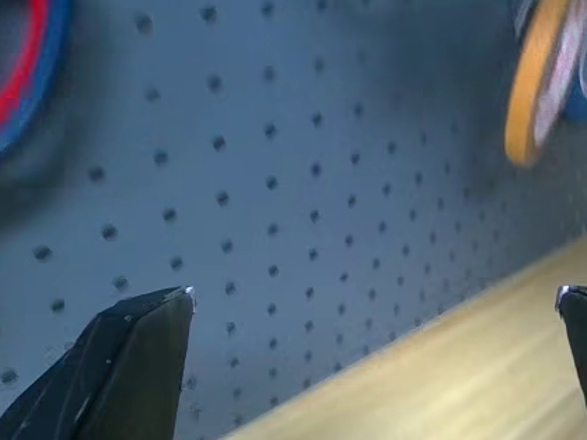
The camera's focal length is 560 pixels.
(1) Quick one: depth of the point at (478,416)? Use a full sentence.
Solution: In this image, the depth of the point at (478,416) is roughly 12.2 in.
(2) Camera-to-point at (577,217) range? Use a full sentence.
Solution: The point at (577,217) lies at roughly 17.6 in from the camera.
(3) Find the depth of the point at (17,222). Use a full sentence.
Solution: By my estimate, the point at (17,222) is 7.6 in from the camera.
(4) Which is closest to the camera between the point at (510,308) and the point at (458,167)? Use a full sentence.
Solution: The point at (510,308) and the point at (458,167) differ in depth, and the closer of them is the point at (458,167).
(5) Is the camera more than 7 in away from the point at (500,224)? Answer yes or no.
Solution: yes
